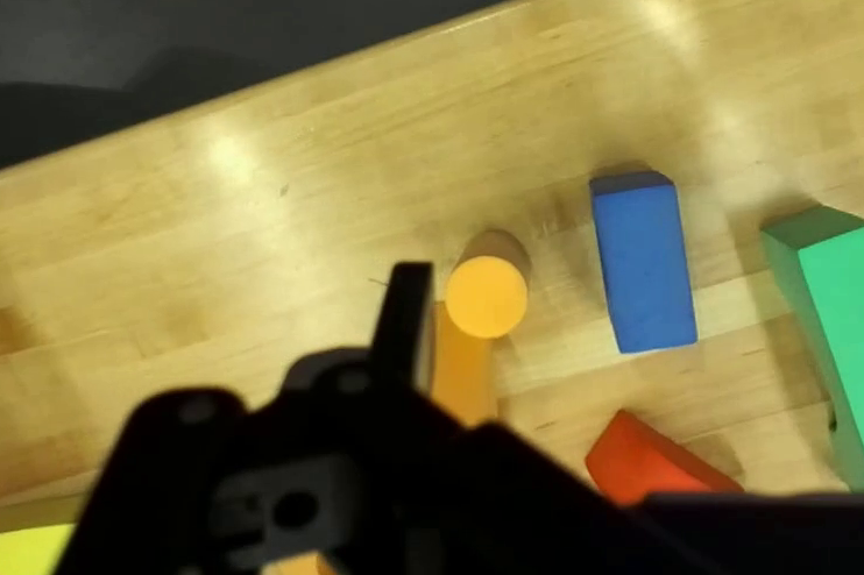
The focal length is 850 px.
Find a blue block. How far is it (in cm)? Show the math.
Location: (635, 198)
Opposite edges: (602, 267), (685, 255)
Apparent size = √((685 − 602)² + (267 − 255)²) = 84 px
Real size ≈ 3.7 cm
Distance = focal length × real size ÷ apparent size = 850 × 3.7 ÷ 84 = 37.4 cm
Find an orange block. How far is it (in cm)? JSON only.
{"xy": [639, 466], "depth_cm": 43.6}
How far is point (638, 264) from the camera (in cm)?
38.3
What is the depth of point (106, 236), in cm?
47.3
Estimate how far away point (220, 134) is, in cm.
46.5
